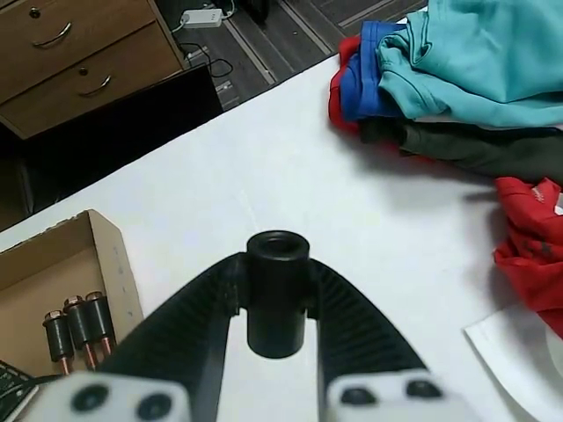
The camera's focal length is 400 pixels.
<question>I'm trying to figure out if the surface at 391,182 or the black sleeve at 277,300 is closer to the camera. Which?</question>
<answer>black sleeve at 277,300</answer>
<question>Depth to the surface at 362,153, please. Report lengths in millimetres.</question>
<answer>406</answer>
<question>how far away is the box at 110,255 from the camera in this shot
Report lengths in millimetres.</question>
<answer>364</answer>
